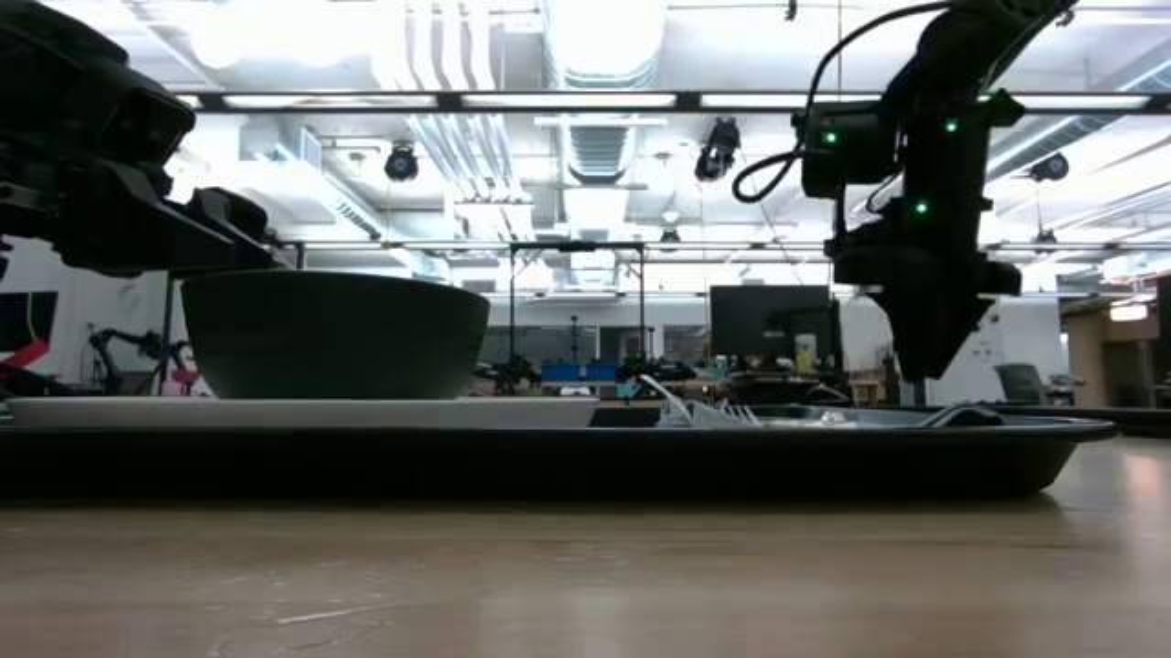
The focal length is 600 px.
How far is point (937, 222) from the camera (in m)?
0.45
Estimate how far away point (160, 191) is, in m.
0.38
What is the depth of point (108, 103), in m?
0.33
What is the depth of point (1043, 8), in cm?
43.2
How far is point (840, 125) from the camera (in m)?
0.47
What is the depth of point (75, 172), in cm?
30.9
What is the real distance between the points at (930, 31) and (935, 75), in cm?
3.9
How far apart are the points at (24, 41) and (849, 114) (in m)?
0.56
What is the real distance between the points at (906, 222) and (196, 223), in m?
0.50
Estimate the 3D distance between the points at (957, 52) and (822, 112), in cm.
9.9
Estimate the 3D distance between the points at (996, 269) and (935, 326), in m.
0.10
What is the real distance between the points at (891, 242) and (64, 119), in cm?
55.5
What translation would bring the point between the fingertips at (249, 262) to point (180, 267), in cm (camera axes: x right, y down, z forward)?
-2.9, 0.5, -1.5
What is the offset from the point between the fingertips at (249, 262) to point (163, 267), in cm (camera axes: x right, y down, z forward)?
-3.8, 0.5, -1.6
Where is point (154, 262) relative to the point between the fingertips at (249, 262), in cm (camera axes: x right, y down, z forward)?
-4.2, 0.2, -1.7
